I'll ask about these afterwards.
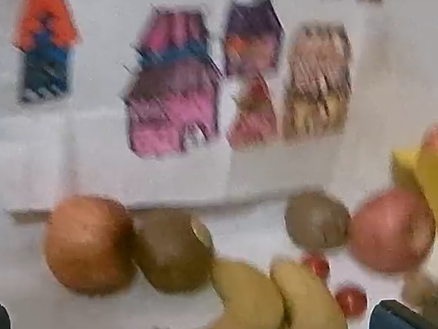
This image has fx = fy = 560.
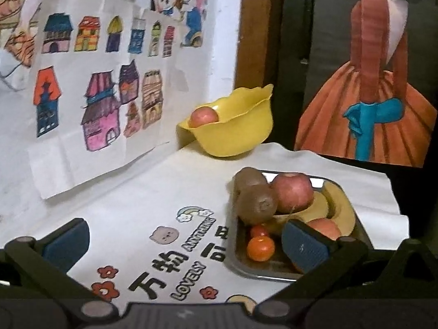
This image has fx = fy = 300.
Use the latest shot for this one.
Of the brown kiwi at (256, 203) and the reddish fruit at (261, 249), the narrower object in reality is the reddish fruit.
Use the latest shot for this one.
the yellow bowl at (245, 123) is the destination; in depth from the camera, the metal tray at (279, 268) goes farther
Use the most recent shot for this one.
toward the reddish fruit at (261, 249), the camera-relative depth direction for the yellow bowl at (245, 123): closer
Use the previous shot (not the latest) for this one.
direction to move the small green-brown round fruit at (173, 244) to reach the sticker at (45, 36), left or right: left
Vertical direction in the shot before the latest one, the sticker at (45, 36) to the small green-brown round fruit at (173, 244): down.
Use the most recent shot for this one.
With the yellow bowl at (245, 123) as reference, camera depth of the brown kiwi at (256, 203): closer.
